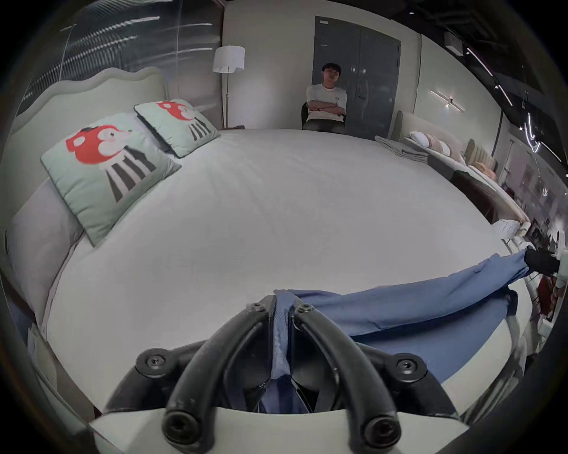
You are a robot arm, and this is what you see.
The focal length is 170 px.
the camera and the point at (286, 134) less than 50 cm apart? No.
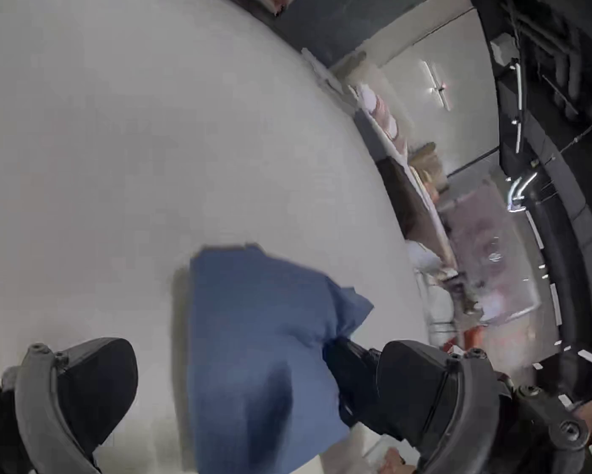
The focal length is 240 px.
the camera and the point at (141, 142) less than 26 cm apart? Yes.
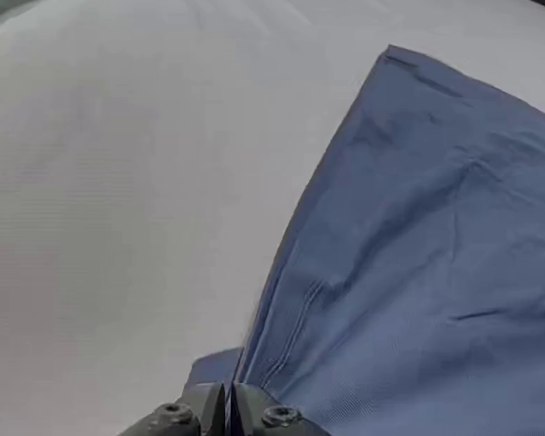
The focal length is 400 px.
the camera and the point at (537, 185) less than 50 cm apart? Yes.
